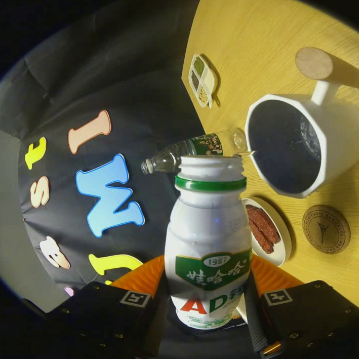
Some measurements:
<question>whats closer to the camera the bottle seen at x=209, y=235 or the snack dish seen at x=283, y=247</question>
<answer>The bottle.</answer>
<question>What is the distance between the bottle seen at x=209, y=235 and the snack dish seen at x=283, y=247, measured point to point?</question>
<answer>27.6 cm.</answer>
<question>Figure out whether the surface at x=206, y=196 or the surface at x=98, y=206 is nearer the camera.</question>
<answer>The surface at x=206, y=196.</answer>
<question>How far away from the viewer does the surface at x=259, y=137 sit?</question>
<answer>13.3 cm.</answer>
